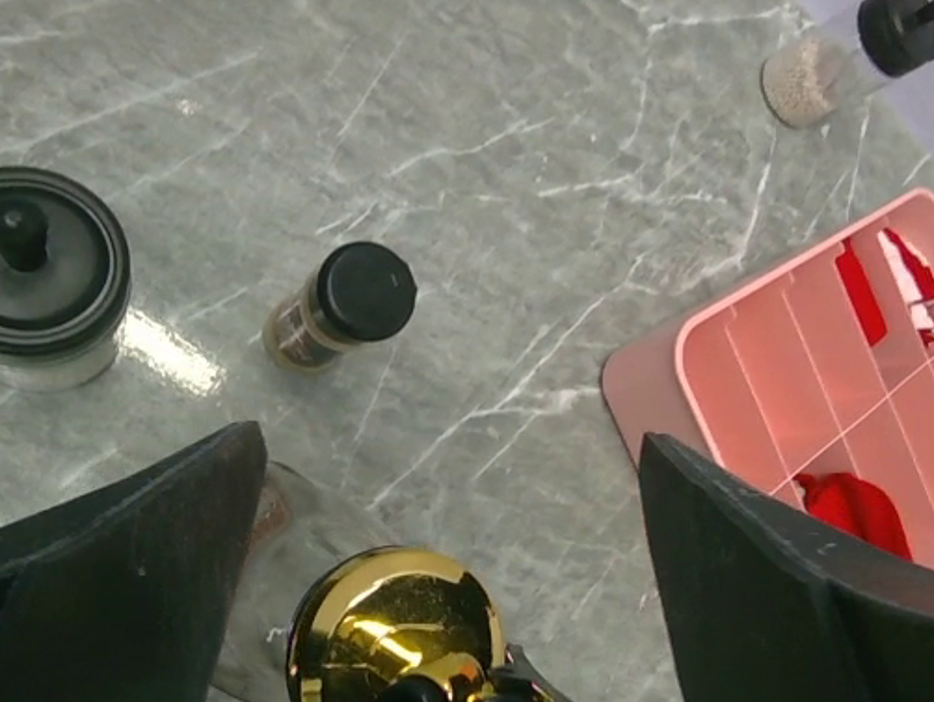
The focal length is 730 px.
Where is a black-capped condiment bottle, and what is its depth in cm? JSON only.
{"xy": [356, 302], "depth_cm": 28.6}
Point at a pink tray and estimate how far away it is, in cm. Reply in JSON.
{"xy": [769, 380], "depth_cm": 49.5}
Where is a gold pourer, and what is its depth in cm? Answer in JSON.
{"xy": [410, 680], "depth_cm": 8.9}
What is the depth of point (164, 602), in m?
0.106
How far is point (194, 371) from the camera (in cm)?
35.3
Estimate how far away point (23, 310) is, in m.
0.229
